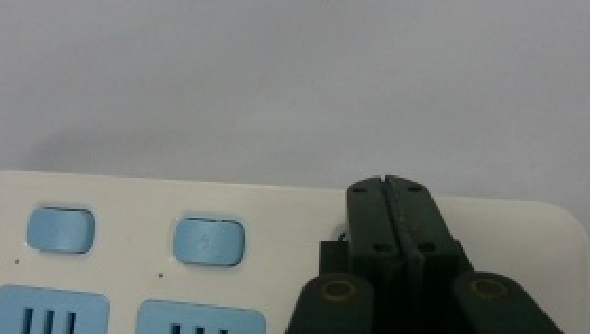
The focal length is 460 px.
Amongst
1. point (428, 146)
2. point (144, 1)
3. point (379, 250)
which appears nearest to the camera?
point (379, 250)

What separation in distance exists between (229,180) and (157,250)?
0.127 ft

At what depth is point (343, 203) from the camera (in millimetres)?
110

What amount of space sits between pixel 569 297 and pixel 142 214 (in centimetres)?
10.8

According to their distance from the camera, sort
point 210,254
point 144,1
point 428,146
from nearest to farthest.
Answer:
point 210,254, point 428,146, point 144,1

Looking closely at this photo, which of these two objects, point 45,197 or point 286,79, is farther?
point 286,79

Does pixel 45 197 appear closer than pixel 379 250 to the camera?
No

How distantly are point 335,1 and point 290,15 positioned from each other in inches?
0.62

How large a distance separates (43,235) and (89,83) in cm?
6.4

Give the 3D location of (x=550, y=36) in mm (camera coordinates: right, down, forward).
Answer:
(80, -41, 137)

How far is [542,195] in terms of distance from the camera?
13.0 centimetres

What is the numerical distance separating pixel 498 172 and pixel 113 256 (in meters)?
0.11

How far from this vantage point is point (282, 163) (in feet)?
0.49

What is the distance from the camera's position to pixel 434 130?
141mm

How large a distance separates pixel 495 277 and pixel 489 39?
0.319 ft

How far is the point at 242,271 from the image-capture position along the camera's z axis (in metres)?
0.12

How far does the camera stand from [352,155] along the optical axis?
14.6 centimetres

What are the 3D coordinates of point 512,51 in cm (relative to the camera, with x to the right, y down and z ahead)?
(6.9, -3.6, 13.9)

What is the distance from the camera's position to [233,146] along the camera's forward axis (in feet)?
0.51

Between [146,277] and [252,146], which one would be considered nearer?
[146,277]

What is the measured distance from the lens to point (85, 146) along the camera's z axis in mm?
169

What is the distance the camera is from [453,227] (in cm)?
10.6

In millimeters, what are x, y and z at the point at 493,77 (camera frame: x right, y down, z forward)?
(63, -28, 139)
